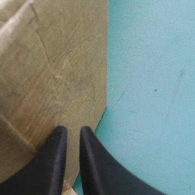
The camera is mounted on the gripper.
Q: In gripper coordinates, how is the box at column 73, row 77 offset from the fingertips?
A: Right: 0 millimetres, up: 37 millimetres and forward: 12 millimetres
